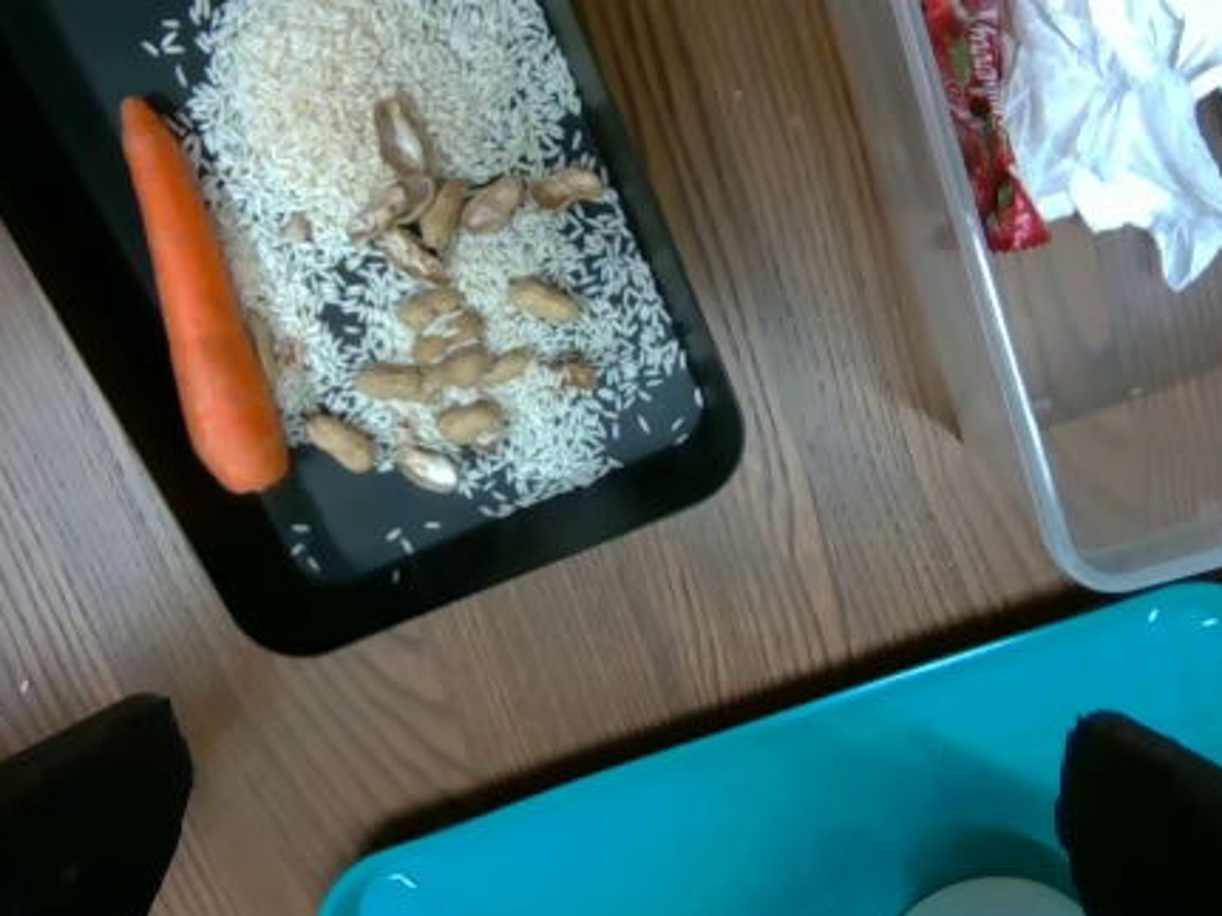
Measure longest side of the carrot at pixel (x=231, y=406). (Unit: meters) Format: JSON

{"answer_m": 0.133}

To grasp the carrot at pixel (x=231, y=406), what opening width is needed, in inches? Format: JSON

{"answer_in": 0.9}

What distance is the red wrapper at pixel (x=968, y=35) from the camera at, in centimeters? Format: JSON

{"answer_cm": 27.0}

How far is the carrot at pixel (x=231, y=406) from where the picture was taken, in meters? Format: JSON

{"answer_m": 0.309}

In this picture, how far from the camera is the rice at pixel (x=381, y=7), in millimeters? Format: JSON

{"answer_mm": 297}

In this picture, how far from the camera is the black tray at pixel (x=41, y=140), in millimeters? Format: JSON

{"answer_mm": 302}

